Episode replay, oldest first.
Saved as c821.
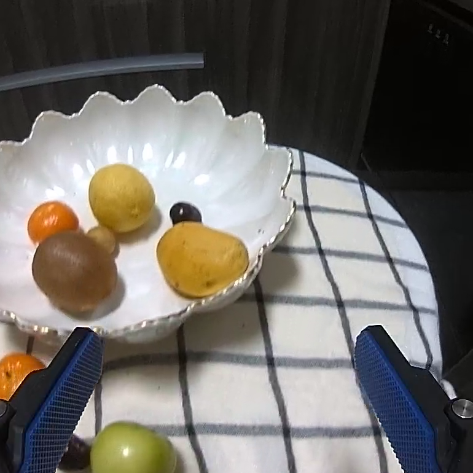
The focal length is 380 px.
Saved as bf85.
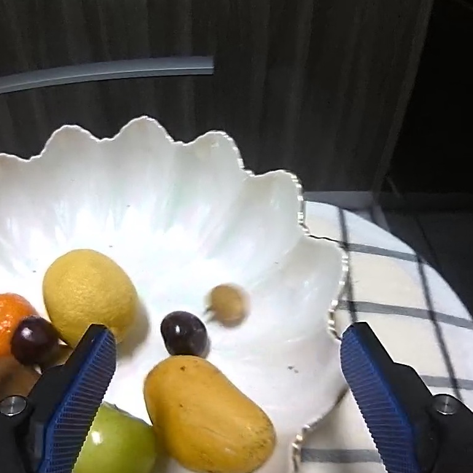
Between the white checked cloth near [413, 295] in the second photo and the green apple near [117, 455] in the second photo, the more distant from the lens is the white checked cloth.
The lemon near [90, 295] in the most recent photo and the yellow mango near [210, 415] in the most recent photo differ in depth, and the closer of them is the yellow mango.
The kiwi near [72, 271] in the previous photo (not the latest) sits twenty-four centimetres from the camera.
